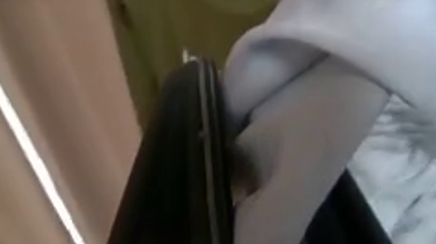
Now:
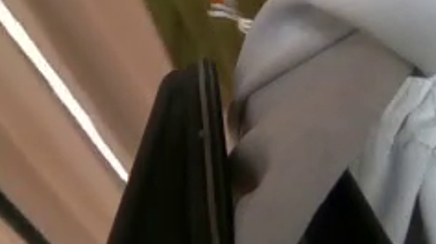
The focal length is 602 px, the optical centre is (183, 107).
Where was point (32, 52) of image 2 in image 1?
[2, 101]
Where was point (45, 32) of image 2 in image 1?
[18, 83]
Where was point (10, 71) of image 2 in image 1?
out of view
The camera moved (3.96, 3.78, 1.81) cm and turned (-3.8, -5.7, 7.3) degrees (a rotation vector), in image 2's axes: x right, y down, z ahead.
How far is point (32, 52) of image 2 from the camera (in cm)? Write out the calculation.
Same point in image 1: (2, 101)
Lens distortion: small
With the camera's turn undone = (2, 101) rotated by (3.8, 5.7, -7.3) degrees = (63, 80)
Disparity in x = 63 - 32 = 31 px
Pixels from centre = 63 - 183 = -120 px
Depth = (focal length * move right - pixels from centre * move ahead) / disparity = (602 * 3.96 - (-120) * 1.81) / 31 = (2383.92 - (-217.2)) / 31 = 2601.12 / 31 = 83.9 cm
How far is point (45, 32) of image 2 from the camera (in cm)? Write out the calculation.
Same point in image 1: (18, 83)
Lens distortion: small
With the camera's turn undone = (18, 83) rotated by (3.8, 5.7, -7.3) degrees = (76, 61)
Disparity in x = 76 - 45 = 31 px
Pixels from centre = 76 - 183 = -107 px
Depth = (focal length * move right - pixels from centre * move ahead) / disparity = (602 * 3.96 - (-107) * 1.81) / 31 = (2383.92 - (-193.67)) / 31 = 2577.59 / 31 = 83.1 cm
